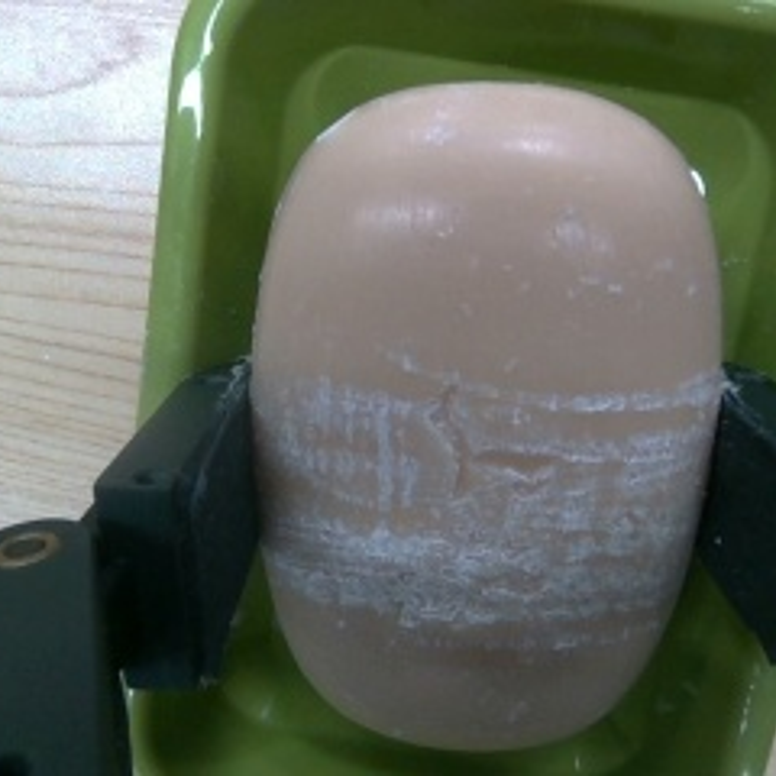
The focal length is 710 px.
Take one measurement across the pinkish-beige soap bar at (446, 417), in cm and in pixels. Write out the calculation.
Real size ≈ 5.3 cm
Edge pixels: (257, 417), (716, 417)
Size in pixels = 716 - 257 = 459 px
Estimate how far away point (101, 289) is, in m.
0.124
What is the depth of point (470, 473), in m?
0.076
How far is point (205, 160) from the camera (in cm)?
9.0
